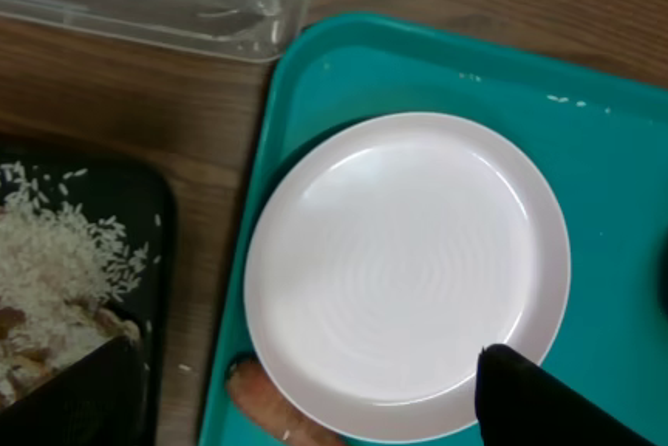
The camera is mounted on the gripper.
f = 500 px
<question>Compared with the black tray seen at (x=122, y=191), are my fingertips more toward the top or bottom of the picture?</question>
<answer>bottom</answer>
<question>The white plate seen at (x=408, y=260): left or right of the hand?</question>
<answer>right</answer>
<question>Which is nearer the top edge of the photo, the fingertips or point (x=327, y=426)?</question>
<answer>the fingertips</answer>
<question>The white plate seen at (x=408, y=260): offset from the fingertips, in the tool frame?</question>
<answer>0.06 meters to the right, 0.10 meters down, 0.17 meters forward</answer>
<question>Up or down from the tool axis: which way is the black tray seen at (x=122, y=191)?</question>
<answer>down</answer>
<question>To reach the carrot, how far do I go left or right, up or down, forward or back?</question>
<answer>0.03 meters to the left, 0.15 meters down, 0.12 meters forward</answer>
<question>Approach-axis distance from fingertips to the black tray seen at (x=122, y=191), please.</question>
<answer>0.16 meters</answer>
